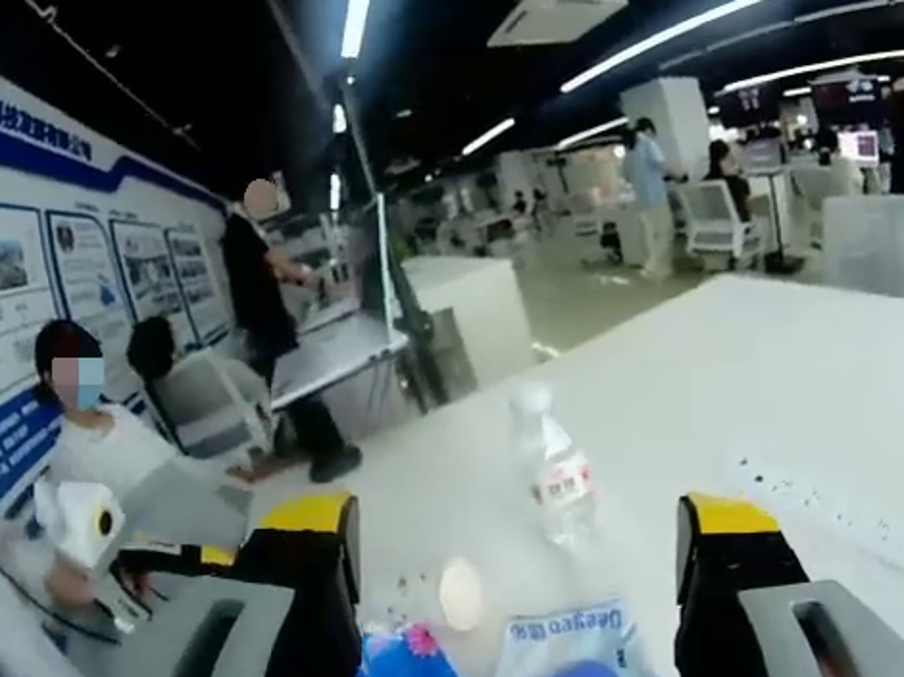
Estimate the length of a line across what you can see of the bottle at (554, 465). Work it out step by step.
Physical size: about 5.2 cm
Edges: (526, 477), (581, 454)
Size in pixels = sqrt((581 - 526)^2 + (477 - 454)^2) = 60 px
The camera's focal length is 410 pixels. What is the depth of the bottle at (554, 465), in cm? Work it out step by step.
Distance = focal length * physical size / size in pixels = 410 * 5.2 / 60 = 35.5 cm
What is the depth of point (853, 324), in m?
0.55
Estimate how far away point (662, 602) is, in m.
0.26
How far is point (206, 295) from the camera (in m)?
3.40
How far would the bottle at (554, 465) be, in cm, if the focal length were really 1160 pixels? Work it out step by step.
Distance = focal length * physical size / size in pixels = 1160 * 5.2 / 60 = 100.5 cm
